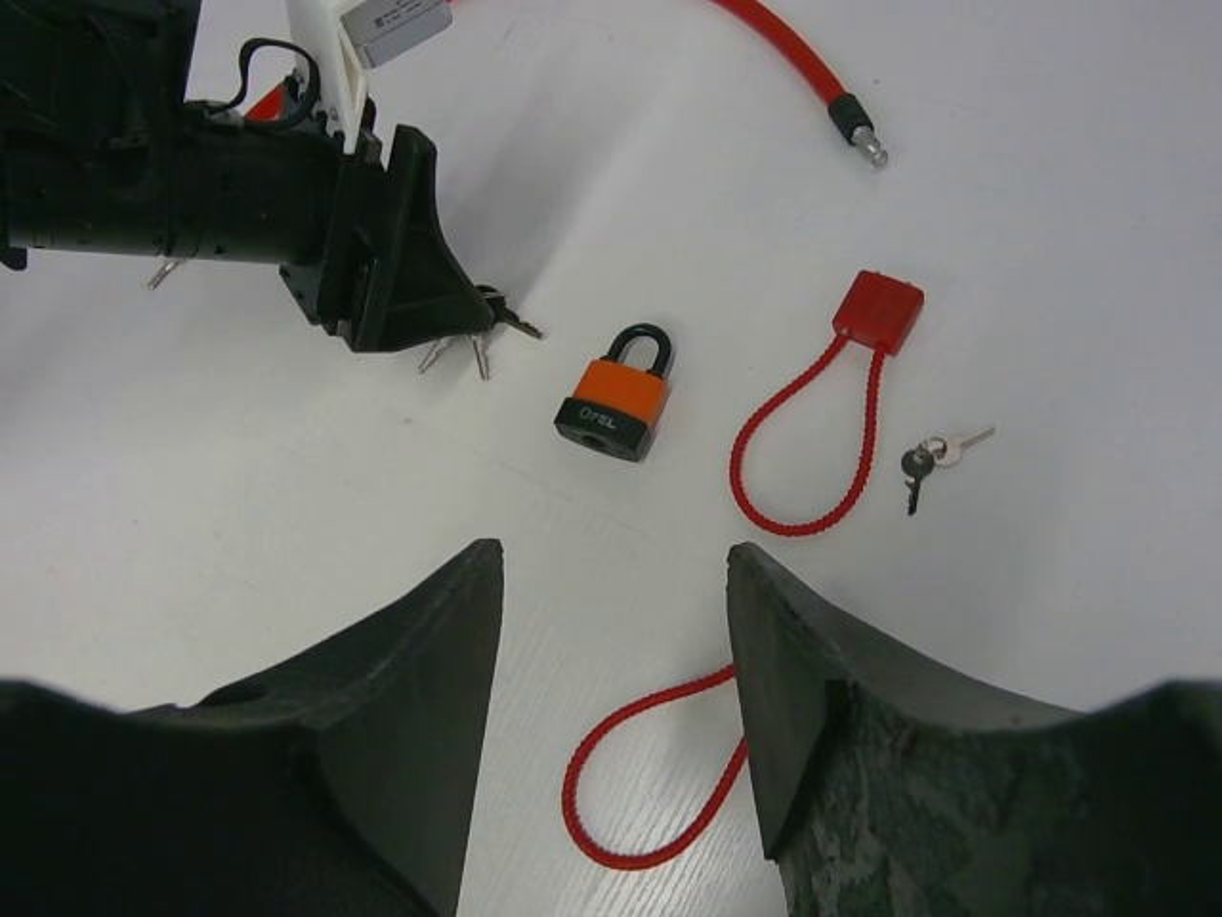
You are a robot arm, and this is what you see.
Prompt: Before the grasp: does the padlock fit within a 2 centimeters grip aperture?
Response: no

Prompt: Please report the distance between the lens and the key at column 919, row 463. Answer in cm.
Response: 34.5

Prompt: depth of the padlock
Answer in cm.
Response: 36.3

